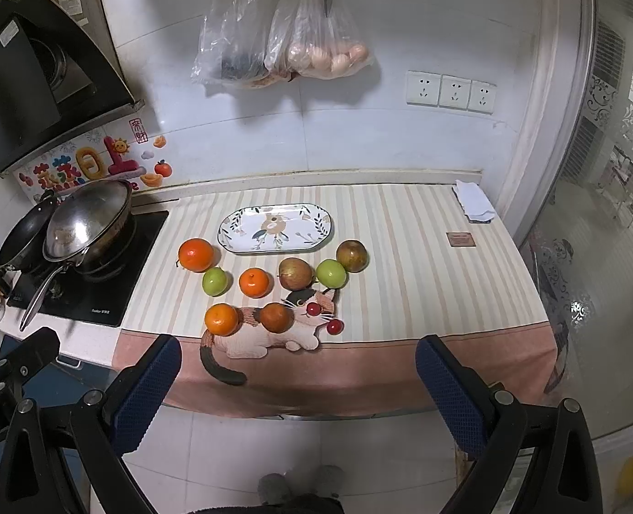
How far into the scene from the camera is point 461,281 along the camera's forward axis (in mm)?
567

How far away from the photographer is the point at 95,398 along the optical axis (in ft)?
0.200

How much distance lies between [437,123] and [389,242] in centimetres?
35.9

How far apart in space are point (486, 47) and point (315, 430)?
1436 millimetres

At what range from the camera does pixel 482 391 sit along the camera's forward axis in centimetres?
7.2

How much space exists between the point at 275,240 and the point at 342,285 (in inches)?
7.80

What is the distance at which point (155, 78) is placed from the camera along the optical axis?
0.522 meters

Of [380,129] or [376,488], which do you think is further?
[376,488]

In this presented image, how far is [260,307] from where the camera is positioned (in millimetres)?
559

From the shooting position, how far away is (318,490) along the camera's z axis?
2.687 feet

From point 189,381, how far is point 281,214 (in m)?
0.459

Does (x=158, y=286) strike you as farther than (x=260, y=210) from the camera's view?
No

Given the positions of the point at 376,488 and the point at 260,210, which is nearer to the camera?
the point at 260,210

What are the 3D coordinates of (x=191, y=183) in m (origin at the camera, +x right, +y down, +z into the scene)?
(-0.386, -0.229, 0.797)

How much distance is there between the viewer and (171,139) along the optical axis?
67.3cm

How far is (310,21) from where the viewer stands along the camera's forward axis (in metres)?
0.407

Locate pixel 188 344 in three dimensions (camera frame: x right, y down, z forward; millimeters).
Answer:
(-253, 176, 506)
